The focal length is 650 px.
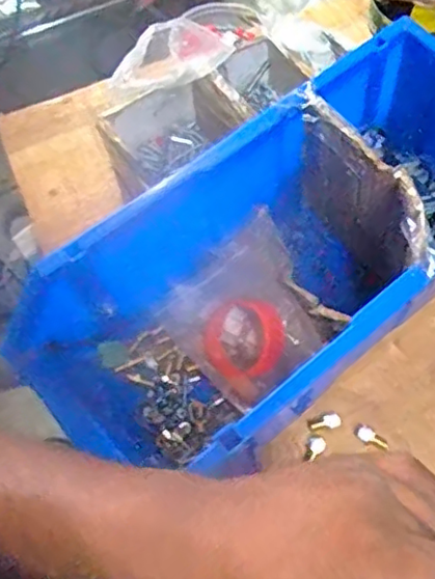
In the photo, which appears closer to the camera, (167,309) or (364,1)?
(167,309)

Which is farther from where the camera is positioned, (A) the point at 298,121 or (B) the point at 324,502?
(A) the point at 298,121

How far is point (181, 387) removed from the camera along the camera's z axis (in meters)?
0.606

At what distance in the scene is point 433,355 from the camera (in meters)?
0.610

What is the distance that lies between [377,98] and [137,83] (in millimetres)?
250

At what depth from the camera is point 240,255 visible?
621 mm

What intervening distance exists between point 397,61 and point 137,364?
365 mm

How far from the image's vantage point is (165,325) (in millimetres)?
622

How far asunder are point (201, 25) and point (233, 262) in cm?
32.4

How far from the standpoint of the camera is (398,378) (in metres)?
0.602

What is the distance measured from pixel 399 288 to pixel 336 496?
240mm

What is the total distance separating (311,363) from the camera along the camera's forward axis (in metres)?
0.448

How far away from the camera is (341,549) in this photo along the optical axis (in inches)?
9.29

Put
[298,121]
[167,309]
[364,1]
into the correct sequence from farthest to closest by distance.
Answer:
1. [364,1]
2. [167,309]
3. [298,121]

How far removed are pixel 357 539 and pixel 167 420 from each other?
38.0 centimetres

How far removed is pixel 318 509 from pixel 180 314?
384 millimetres

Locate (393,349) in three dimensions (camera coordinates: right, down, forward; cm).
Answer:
(17.0, 5.7, 61.5)

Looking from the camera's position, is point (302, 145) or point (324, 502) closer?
point (324, 502)

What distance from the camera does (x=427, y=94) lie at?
584 millimetres

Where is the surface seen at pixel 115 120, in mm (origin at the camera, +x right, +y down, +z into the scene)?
(-104, -175, 678)

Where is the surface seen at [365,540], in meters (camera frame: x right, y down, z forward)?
(0.054, 0.090, 0.236)

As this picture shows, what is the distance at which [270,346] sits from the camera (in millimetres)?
546

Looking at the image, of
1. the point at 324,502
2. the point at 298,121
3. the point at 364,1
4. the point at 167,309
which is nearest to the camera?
the point at 324,502
